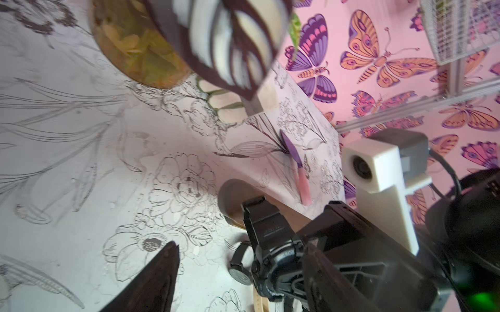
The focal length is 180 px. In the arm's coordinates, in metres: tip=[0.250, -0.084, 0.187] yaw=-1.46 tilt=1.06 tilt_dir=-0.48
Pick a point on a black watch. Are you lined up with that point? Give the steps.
Black watch: at (238, 272)
Where the gripper would land if lowered vertically: (139, 233)
Gap right in the picture ≈ 0.144 m
Gap up in the picture ≈ -0.057 m
Picture right, in the arm's axes = (cos(yaw), sin(yaw)) = (cos(-1.46), sin(-1.46)) = (0.111, -0.994)
Picture up, in the arm's axes = (-sin(yaw), cos(yaw)) = (0.994, 0.111)
Move = gap right × picture right + gap up × picture up = 0.144 × (0.111, -0.994) + (-0.057) × (0.994, 0.111) = (-0.041, -0.149) m
Target = tip + move = (0.250, -0.084) + (-0.041, -0.149) = (0.209, -0.233) m
Length of the move = √((-0.041)² + (-0.149)²) = 0.155 m
Lined up (within 0.02 m)? 0.155 ≥ 0.02, so no
